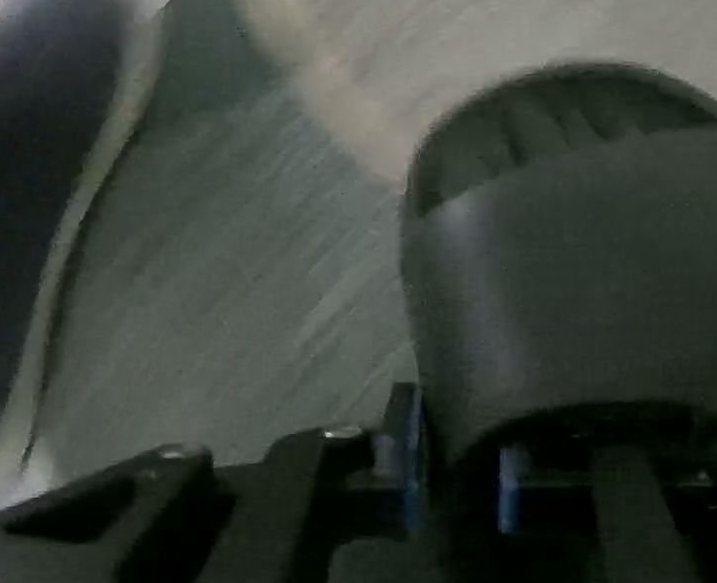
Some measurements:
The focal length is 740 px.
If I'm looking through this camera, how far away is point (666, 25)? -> 254 millimetres
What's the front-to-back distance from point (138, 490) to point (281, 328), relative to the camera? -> 174 millimetres
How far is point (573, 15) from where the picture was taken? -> 269 millimetres
